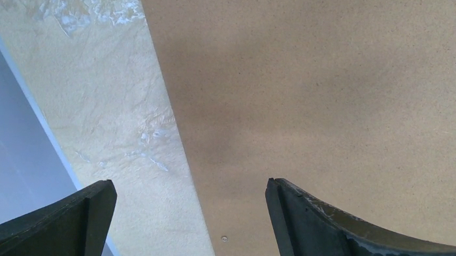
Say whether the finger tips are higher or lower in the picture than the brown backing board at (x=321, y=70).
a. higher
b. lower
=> b. lower
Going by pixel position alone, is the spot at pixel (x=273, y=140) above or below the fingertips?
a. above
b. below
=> a. above
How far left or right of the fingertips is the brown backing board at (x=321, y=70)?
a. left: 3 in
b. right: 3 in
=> b. right: 3 in
